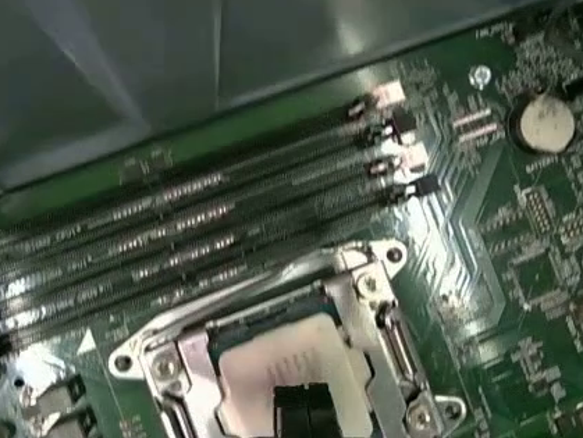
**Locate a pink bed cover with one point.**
Not in the image

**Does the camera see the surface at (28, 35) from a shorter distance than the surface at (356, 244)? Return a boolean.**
True

